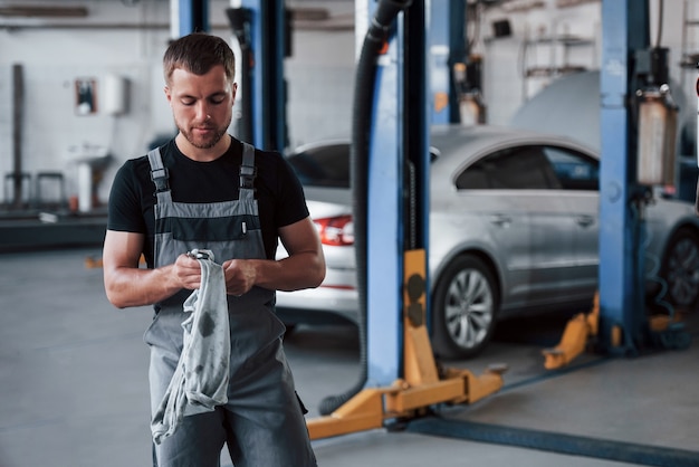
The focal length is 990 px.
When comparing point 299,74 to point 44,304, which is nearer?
point 44,304

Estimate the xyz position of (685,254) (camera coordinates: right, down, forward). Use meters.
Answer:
(2.76, 0.17, 8.15)

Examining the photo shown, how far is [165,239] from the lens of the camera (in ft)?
7.79

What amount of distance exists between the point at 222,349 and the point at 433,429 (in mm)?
2891

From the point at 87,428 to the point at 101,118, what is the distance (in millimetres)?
12504

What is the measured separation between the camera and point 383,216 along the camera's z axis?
504 centimetres

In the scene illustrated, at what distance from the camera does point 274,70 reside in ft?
23.6

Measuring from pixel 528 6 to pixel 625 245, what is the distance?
1046cm

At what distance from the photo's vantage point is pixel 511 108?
17.2 metres

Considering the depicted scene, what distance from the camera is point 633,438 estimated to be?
15.8 feet

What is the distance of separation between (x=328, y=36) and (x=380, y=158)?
13434 millimetres

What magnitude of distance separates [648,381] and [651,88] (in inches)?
79.1

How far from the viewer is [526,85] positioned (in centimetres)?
1686

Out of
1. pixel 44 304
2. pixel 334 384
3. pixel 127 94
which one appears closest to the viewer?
pixel 334 384

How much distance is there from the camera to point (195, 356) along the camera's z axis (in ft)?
7.33

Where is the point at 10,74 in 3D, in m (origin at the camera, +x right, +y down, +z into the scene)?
(-5.58, -2.62, 16.31)

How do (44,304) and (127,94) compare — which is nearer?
(44,304)

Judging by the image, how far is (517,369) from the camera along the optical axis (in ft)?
21.0

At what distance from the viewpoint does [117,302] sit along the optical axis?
236cm

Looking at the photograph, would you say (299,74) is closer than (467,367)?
No

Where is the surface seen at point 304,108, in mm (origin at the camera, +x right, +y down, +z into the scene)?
(-813, -2238, 17828)

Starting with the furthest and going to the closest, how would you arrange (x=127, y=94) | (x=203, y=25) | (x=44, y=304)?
1. (x=127, y=94)
2. (x=44, y=304)
3. (x=203, y=25)

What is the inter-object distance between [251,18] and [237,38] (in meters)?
0.18
